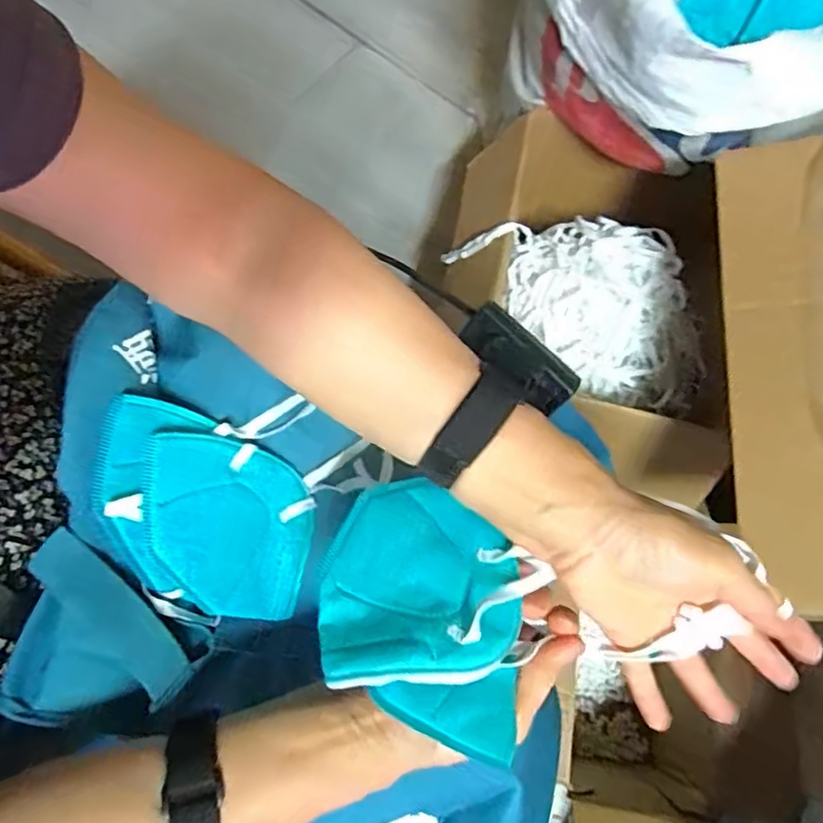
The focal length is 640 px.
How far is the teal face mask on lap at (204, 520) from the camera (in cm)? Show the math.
Endpoints: (209, 417), (209, 616)
Real size ~ 12.6 cm
Size in pixels = 616 - 417 = 199 px
Distance from the camera = focal length * real size / size in pixels = 640 * 12.6 / 199 = 40.5 cm
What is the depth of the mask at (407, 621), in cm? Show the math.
Endpoints: (421, 479), (421, 733)
Real size ~ 13.8 cm
Size in pixels = 733 - 479 = 254 px
Distance from the camera = focal length * real size / size in pixels = 640 * 13.8 / 254 = 34.8 cm
